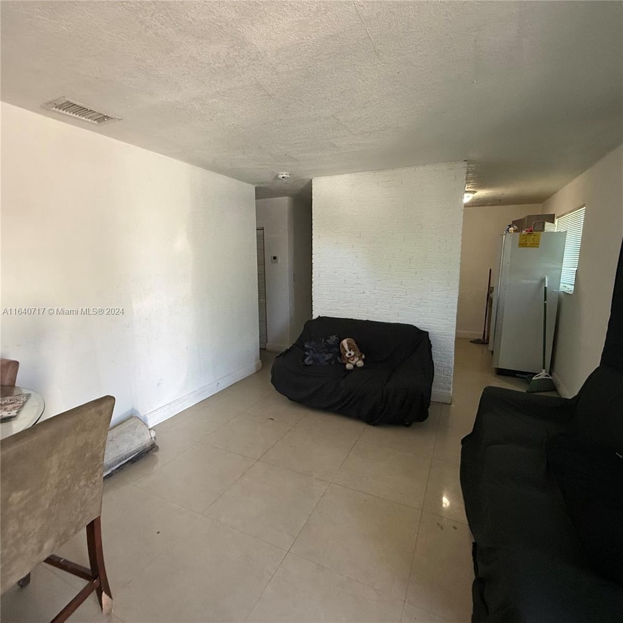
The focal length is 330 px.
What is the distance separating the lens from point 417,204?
10.8 ft

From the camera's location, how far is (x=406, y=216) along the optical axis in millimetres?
3367

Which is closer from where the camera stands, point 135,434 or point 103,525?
point 103,525

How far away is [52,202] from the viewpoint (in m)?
2.13

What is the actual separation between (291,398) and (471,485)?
5.63 feet

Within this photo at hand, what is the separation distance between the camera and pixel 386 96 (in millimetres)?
1773

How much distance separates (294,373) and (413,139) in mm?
2231

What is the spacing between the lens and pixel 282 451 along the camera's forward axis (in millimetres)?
2555

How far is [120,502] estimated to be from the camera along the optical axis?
6.66ft

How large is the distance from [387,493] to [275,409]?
57.6 inches

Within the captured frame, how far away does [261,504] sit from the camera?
201 centimetres

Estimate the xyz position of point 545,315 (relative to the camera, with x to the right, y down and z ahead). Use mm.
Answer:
(2698, 46, 3771)

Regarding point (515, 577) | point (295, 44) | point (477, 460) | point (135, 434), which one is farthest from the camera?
point (135, 434)

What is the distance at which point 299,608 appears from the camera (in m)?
1.42

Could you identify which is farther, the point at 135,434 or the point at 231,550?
the point at 135,434

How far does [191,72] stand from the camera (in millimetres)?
1538

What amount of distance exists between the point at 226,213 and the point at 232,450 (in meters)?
2.44

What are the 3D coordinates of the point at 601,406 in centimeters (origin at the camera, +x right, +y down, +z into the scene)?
(161, 53, 182)

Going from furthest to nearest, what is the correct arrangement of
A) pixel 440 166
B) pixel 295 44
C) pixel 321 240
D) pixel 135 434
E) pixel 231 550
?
pixel 321 240, pixel 440 166, pixel 135 434, pixel 231 550, pixel 295 44

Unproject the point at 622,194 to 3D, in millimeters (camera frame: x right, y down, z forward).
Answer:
(2310, -866, 2432)

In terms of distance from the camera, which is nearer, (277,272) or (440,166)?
(440,166)

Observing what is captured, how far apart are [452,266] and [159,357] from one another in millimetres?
2942

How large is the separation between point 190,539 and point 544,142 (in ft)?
11.7
